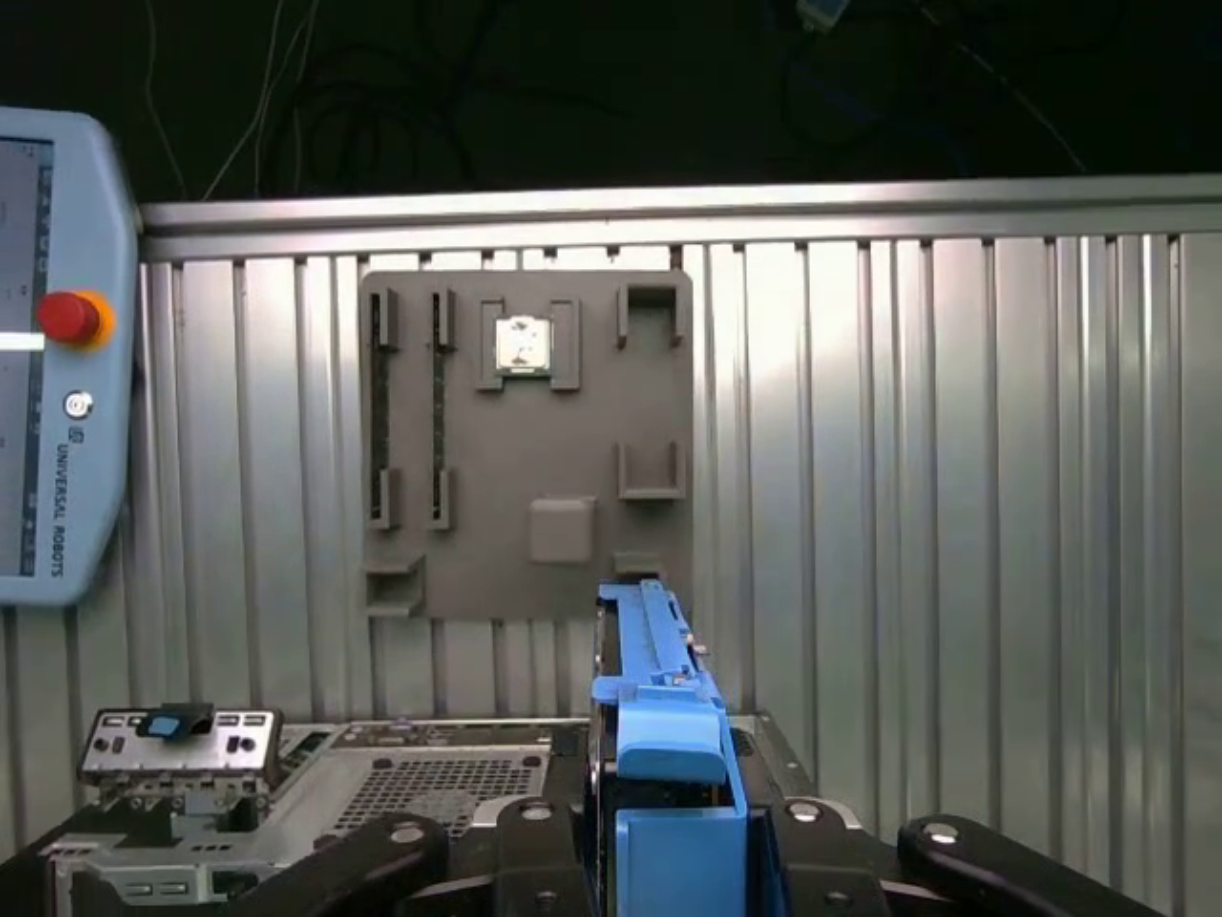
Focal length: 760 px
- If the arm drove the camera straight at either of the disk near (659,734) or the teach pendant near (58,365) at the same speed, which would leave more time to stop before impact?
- The teach pendant
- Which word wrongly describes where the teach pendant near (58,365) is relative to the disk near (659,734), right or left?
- Right
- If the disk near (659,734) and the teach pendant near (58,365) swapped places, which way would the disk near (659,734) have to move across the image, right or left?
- Left
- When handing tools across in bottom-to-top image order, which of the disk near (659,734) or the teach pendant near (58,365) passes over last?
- The teach pendant
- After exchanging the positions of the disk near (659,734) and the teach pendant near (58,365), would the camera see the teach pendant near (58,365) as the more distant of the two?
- No
